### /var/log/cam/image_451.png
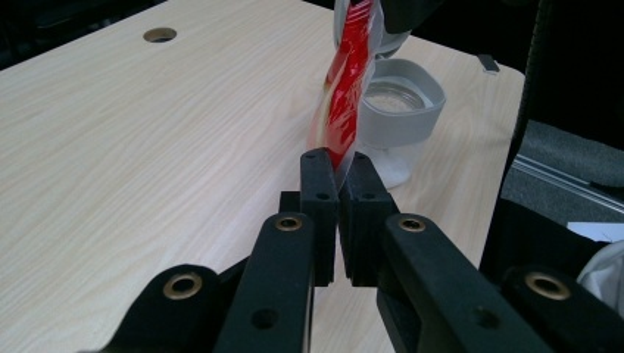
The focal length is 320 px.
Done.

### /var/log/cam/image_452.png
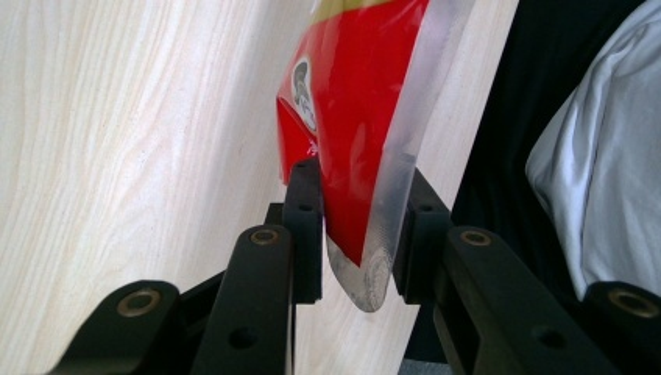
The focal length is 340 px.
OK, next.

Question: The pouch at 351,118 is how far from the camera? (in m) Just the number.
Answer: 0.07

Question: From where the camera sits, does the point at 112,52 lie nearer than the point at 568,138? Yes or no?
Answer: yes

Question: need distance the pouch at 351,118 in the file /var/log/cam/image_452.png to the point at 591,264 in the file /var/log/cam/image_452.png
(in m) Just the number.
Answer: 0.33

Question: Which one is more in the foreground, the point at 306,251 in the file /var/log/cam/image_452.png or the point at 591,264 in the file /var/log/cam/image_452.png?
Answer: point at 306,251 in the file /var/log/cam/image_452.png

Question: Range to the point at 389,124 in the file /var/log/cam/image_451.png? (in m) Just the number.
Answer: 0.25

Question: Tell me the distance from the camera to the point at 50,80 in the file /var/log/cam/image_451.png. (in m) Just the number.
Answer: 0.40

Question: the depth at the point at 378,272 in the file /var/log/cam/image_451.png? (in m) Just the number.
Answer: 0.08

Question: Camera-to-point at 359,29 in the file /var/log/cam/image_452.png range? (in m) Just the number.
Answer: 0.07

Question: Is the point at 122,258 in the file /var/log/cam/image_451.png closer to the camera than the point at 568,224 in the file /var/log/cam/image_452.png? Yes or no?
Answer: yes

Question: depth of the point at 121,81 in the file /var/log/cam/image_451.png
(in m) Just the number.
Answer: 0.41

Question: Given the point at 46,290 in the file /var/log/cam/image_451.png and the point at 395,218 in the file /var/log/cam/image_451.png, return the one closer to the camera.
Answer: point at 395,218 in the file /var/log/cam/image_451.png

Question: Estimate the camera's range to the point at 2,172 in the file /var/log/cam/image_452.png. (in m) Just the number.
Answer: 0.26

